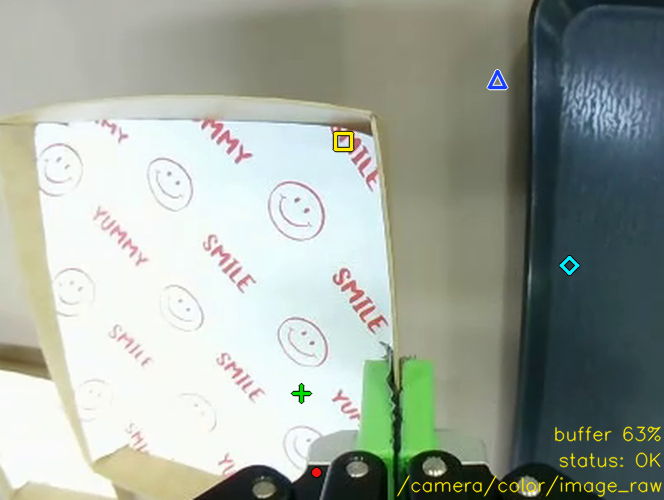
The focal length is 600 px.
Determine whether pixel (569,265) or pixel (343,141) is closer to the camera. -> pixel (343,141)
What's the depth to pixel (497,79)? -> 0.271 metres
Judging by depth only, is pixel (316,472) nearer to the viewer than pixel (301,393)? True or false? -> true
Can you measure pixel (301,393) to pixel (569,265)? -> 0.186 metres
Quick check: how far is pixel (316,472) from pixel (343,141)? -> 0.073 metres
